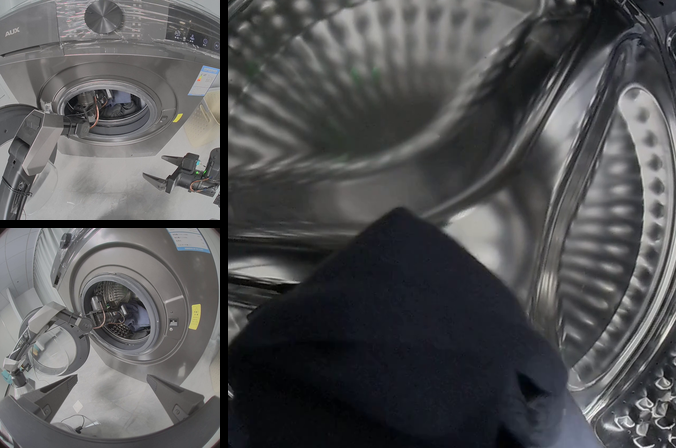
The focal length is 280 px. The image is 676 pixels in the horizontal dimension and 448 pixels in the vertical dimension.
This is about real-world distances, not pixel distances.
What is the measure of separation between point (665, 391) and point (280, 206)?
1.233 ft

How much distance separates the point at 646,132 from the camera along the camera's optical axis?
221 mm

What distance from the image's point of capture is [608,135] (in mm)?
197

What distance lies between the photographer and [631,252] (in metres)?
0.246

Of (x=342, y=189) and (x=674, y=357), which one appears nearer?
(x=342, y=189)

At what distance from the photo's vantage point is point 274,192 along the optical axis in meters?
0.148

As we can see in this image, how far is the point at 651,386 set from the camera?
0.734 feet

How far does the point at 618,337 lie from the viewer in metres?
0.255

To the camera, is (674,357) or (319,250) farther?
(674,357)

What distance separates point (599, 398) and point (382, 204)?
0.314m

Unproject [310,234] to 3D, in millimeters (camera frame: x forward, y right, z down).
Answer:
(153, -85, 5)

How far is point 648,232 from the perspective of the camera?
0.245 metres

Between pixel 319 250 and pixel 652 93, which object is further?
pixel 652 93

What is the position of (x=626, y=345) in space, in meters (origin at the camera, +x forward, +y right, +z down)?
(0.255, 0.195, 0.127)

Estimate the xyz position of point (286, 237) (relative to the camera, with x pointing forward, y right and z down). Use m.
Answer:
(0.152, -0.102, 0.006)

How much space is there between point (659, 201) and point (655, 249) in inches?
1.96

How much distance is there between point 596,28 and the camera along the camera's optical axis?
17.8 cm

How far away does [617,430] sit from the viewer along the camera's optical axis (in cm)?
22.5

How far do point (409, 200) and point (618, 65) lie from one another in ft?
0.647

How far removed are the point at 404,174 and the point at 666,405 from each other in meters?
0.324

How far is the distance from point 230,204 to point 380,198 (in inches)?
3.96
